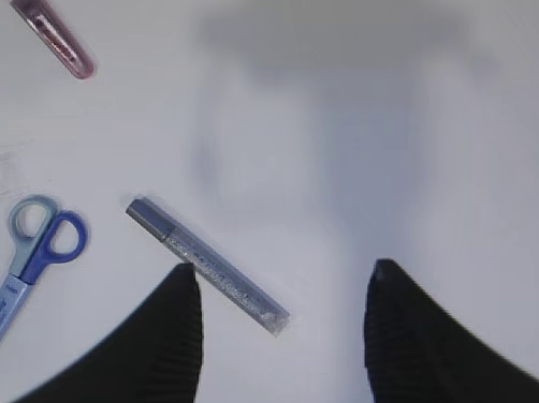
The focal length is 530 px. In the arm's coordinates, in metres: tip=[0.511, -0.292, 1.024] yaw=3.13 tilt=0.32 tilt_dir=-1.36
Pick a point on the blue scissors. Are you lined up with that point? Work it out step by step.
Blue scissors: at (33, 255)
Going straight down, the gripper lands at: (299, 165)
Error right in the image ≈ -0.179 m
Error up in the image ≈ -0.060 m
Image right, in the arm's axes = (cos(yaw), sin(yaw)) = (cos(3.13), sin(3.13)) = (-1.000, 0.012)
Image up, in the arm's axes = (-sin(yaw), cos(yaw)) = (-0.012, -1.000)
Move = error right × image right + error up × image up = -0.179 × (-1.000, 0.012) + (-0.060) × (-0.012, -1.000) = (0.180, 0.058) m
Goal = tip + move = (0.511, -0.292) + (0.180, 0.058) = (0.691, -0.234) m
Distance to move = √(0.180² + 0.058²) = 0.189 m
Lined up (within 0.02 m)? 0.189 ≥ 0.02, so no
